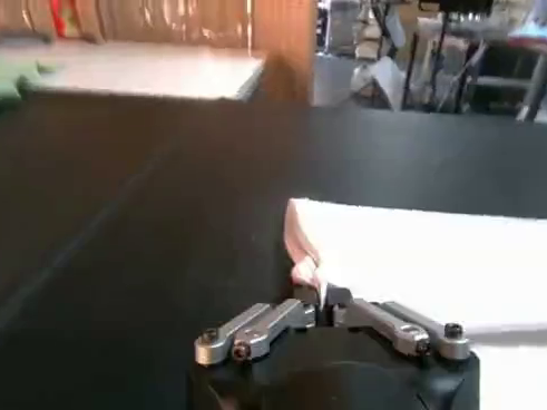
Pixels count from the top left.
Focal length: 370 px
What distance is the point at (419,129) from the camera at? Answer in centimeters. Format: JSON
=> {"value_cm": 51.0}
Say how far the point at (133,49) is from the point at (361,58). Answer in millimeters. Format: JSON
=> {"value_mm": 5128}
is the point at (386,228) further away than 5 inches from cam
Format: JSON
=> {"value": true}
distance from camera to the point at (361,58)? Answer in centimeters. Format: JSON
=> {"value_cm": 549.2}
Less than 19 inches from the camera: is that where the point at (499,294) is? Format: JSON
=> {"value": true}
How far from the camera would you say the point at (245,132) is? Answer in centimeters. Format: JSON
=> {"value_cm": 48.7}
